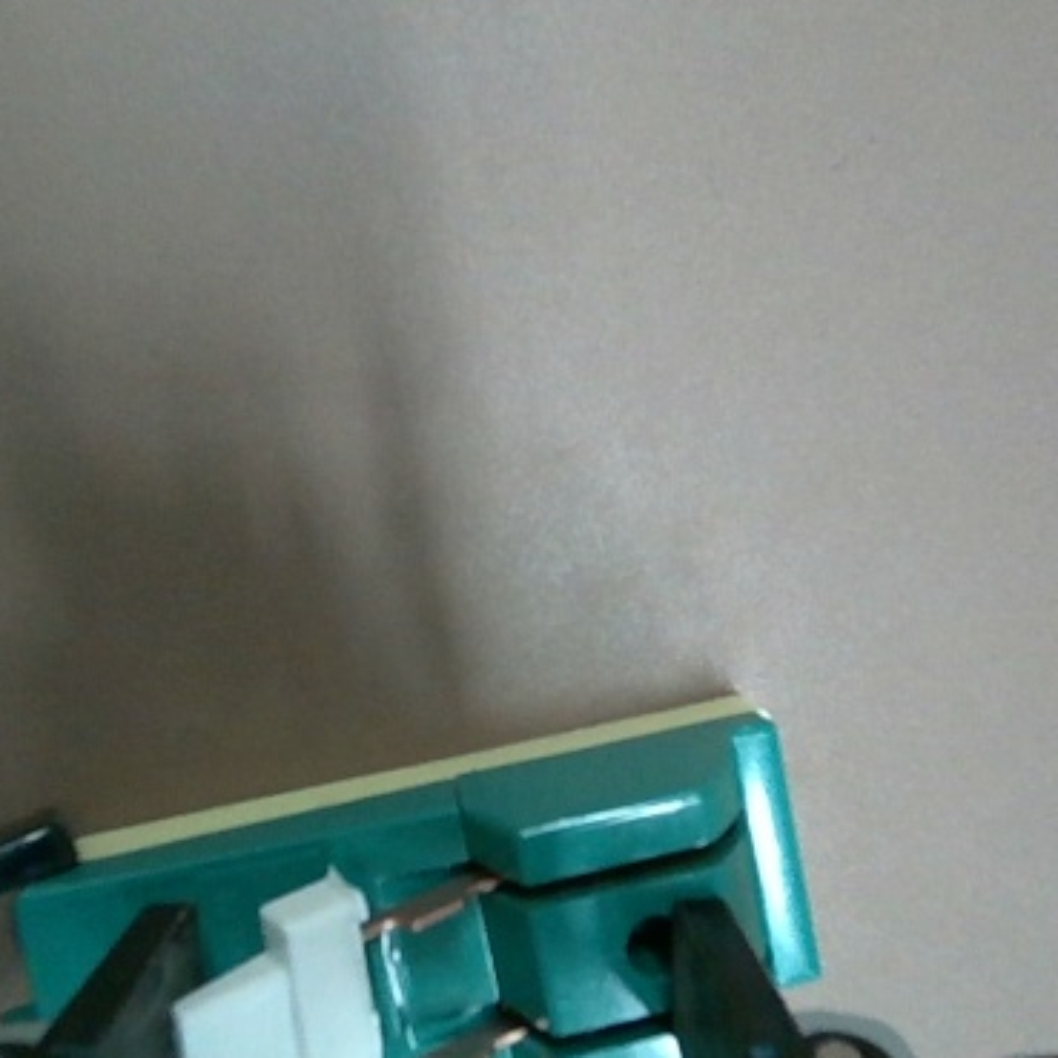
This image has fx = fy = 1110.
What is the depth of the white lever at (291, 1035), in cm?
14.0
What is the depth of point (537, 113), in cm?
18.9
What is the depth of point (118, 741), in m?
0.19
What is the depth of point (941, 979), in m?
0.21
